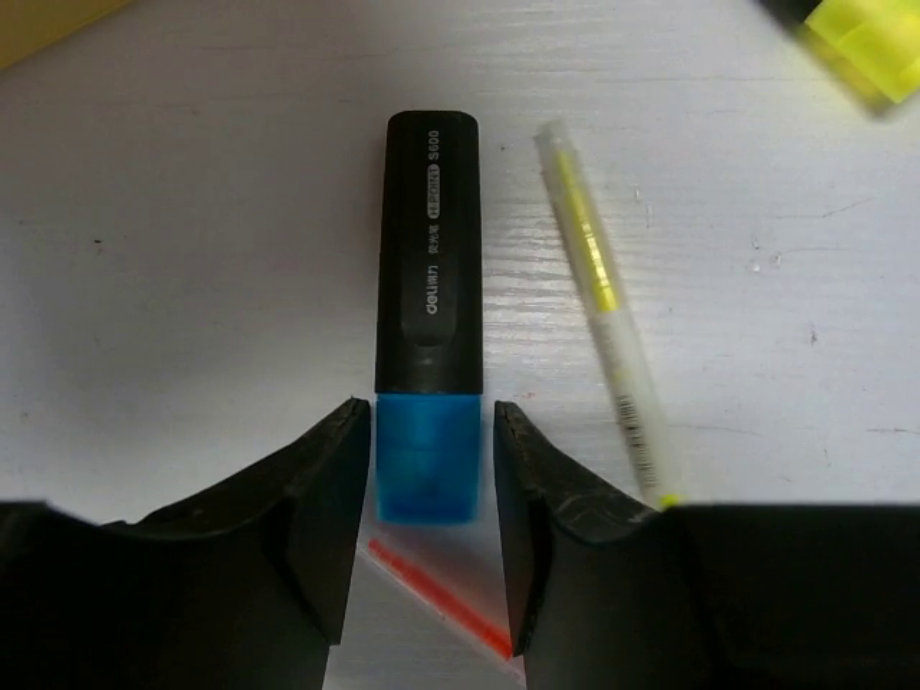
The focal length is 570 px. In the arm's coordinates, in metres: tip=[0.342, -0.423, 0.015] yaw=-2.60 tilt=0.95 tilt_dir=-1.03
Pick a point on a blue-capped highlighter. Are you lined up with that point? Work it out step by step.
Blue-capped highlighter: at (429, 309)
Going straight down, the gripper lands at: (429, 413)
Gap right in the image ≈ 0.000 m
Gap up in the image ≈ 0.026 m
Image right, in the arm's axes = (cos(yaw), sin(yaw)) = (cos(-2.60), sin(-2.60)) = (-0.857, -0.516)
Image up, in the arm's axes = (-sin(yaw), cos(yaw)) = (0.516, -0.857)
Move = gap right × image right + gap up × image up = 0.000 × (-0.857, -0.516) + 0.026 × (0.516, -0.857) = (0.013, -0.022) m
Goal = tip + move = (0.342, -0.423) + (0.013, -0.022) = (0.355, -0.445) m
Distance to move = √(0.013² + (-0.022)²) = 0.026 m
Lined up (within 0.02 m)? 0.026 ≥ 0.02, so no
